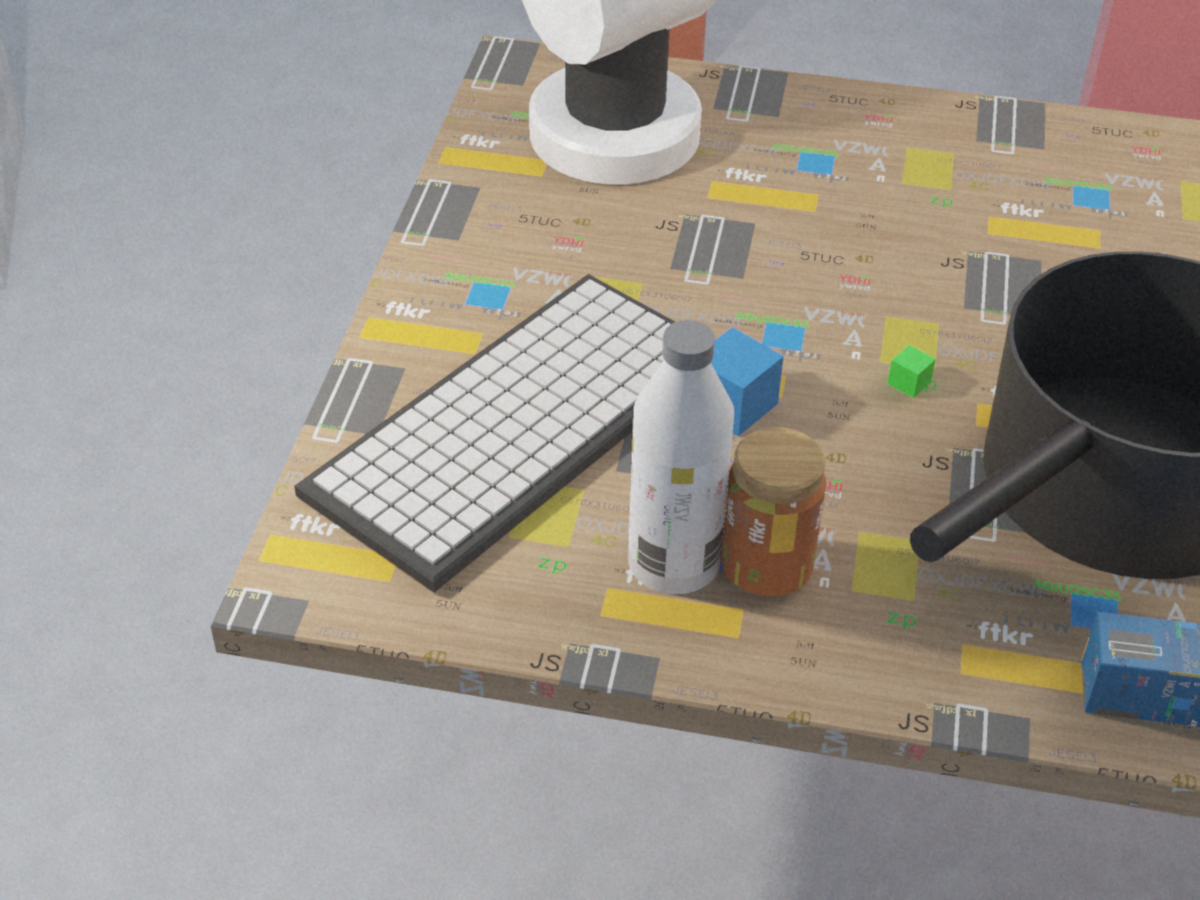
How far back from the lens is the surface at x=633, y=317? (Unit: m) The surface at x=633, y=317 sits about 1.289 metres away.
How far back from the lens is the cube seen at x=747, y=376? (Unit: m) The cube seen at x=747, y=376 sits about 1.201 metres away.
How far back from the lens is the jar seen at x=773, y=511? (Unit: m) The jar seen at x=773, y=511 sits about 1.060 metres away.
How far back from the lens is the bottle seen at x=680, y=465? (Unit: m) The bottle seen at x=680, y=465 sits about 1.038 metres away.
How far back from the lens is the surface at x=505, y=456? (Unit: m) The surface at x=505, y=456 sits about 1.183 metres away.
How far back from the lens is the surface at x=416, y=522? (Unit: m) The surface at x=416, y=522 sits about 1.142 metres away.
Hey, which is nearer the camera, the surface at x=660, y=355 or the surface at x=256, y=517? The nearer one is the surface at x=660, y=355.
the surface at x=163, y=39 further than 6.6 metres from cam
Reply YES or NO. NO
